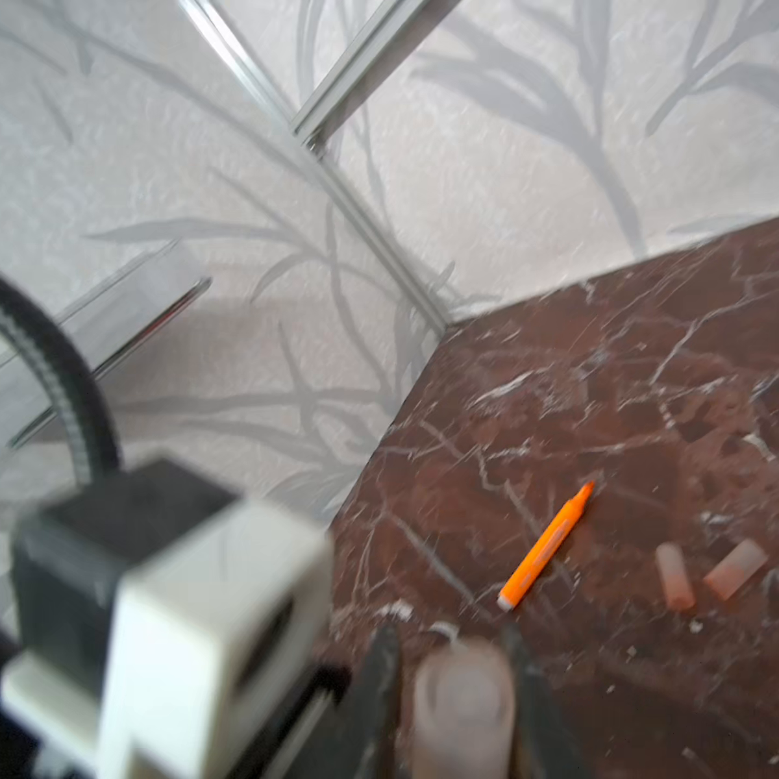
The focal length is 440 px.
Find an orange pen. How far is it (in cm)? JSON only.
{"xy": [551, 539], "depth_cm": 36.4}
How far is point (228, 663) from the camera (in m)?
0.06
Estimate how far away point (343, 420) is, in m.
0.73
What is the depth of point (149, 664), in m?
0.06
